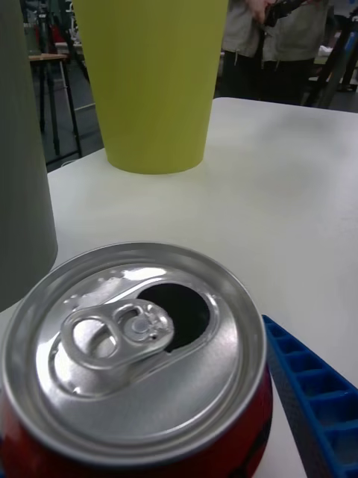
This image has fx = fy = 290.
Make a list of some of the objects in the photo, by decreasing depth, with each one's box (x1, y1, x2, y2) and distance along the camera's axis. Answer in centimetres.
- black tripod: [304, 8, 358, 108], 117.5 cm
- yellow-green cup: [74, 0, 227, 174], 33.6 cm
- gray cup: [0, 0, 57, 311], 22.6 cm

